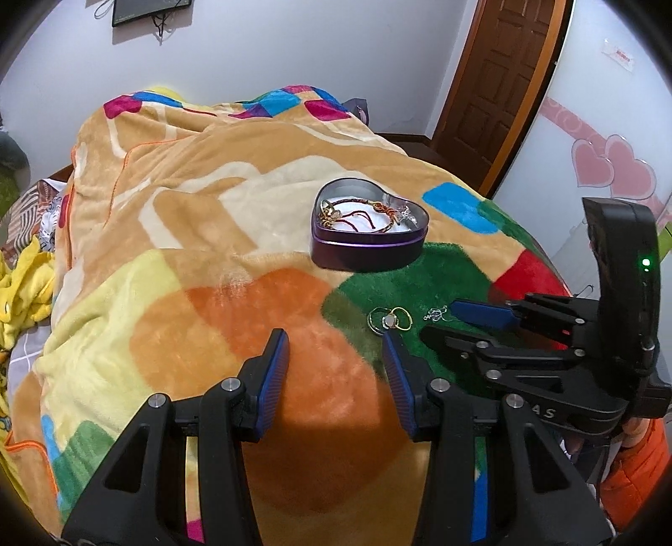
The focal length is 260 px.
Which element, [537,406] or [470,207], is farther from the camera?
[470,207]

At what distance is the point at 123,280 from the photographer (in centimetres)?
12.9

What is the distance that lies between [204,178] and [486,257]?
1.005 feet

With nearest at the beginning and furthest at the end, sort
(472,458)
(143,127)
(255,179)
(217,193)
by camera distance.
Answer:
(472,458), (217,193), (255,179), (143,127)

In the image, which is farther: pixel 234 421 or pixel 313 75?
pixel 313 75

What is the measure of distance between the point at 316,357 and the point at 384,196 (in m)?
0.166

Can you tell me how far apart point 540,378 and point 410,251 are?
138mm

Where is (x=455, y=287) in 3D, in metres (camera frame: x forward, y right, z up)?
(0.201, 0.099, -0.014)

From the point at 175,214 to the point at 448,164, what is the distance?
2161mm

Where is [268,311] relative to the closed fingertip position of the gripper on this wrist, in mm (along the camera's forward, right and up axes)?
(25, -42, 10)

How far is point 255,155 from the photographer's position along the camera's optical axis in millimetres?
275

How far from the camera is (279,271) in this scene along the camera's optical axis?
7.38 inches

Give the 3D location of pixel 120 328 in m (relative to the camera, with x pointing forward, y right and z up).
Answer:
(0.108, -0.125, -0.033)

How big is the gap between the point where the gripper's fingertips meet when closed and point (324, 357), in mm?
12

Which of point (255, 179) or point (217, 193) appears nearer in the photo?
point (217, 193)

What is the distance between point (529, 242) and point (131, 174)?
2.055 feet

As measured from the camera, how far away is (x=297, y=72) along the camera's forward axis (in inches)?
45.20

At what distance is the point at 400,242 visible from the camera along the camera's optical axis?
0.623 ft

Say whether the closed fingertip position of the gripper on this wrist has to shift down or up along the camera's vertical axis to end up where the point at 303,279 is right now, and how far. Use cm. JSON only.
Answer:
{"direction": "up", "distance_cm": 2.8}

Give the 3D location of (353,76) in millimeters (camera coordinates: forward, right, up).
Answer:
(1313, 103, 1250)

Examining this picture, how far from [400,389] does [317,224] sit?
13.4cm

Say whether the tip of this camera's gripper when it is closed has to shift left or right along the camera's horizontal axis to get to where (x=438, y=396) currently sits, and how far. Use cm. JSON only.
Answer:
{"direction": "right", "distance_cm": 3.2}

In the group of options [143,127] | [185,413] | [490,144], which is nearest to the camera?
[185,413]

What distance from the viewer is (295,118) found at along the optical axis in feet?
2.011

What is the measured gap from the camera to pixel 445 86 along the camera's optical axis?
1.603m

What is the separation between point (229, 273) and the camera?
0.165 m

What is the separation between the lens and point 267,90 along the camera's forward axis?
1.162 m
